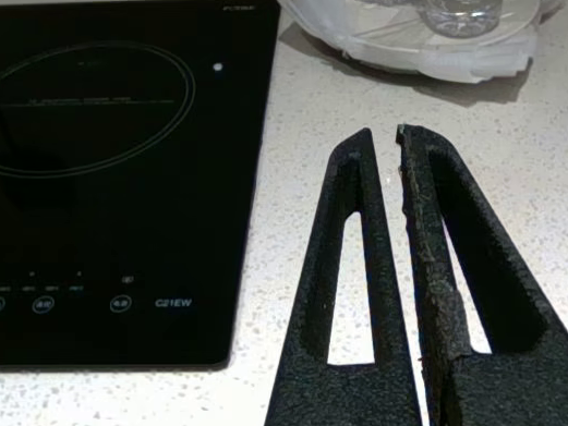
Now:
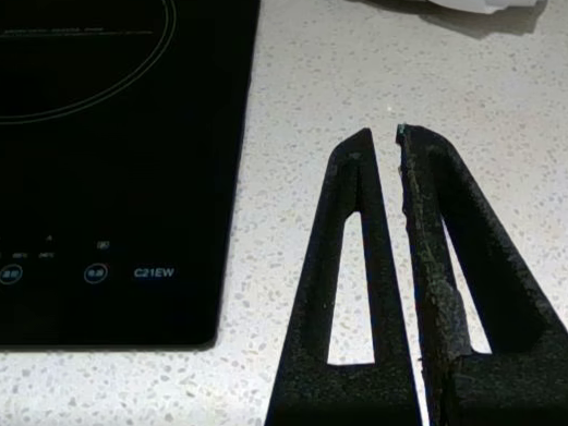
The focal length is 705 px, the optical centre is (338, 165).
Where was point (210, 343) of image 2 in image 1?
[224, 364]
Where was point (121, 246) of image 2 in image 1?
[144, 280]
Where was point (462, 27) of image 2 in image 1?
[452, 97]
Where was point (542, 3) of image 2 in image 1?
[523, 75]
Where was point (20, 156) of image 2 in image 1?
[53, 205]
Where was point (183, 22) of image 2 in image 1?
[202, 93]
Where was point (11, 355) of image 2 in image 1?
[42, 375]
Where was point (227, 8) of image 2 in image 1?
[241, 81]
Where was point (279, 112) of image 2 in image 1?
[287, 168]
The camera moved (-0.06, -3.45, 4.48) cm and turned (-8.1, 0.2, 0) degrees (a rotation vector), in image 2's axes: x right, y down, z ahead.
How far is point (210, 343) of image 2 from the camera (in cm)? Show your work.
Match in image 1: (224, 364)
Lens distortion: small
With the camera's turn undone = (224, 364) rotated by (8.1, -0.2, 0) degrees = (225, 260)
Shift in y = 260 - 343 = -83 px
Pixels from centre = 260 - 165 = 95 px
Depth = (focal length * move down - pixels from centre * move ahead) / shift = (705 * (-3.45) - 95 * 4.48) / (-83) = (-2432.25 - 425.6) / (-83) = -2857.85 / (-83) = 34.4 cm
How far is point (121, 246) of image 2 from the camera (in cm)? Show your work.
Match in image 1: (144, 280)
Lens distortion: small
With the camera's turn undone = (144, 280) rotated by (8.1, -0.2, 0) degrees = (144, 179)
Shift in y = 179 - 246 = -67 px
Pixels from centre = 179 - 165 = 14 px
Depth = (focal length * move down - pixels from centre * move ahead) / shift = (705 * (-3.45) - 14 * 4.48) / (-67) = (-2432.25 - 62.72) / (-67) = -2494.97 / (-67) = 37.2 cm
